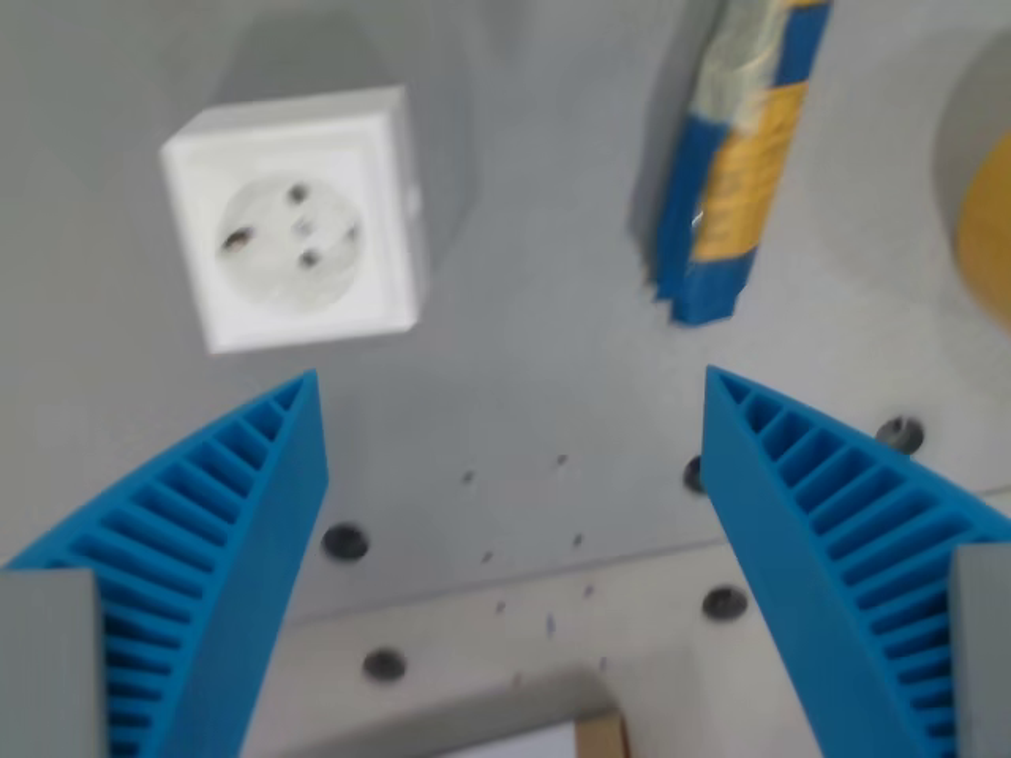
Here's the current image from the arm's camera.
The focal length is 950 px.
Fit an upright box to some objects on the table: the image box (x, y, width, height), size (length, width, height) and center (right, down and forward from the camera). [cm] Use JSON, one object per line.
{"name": "white power socket", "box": [163, 87, 265, 265], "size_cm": [6.5, 6.4, 5.0], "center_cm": [-5.9, -5.1, 29.3]}

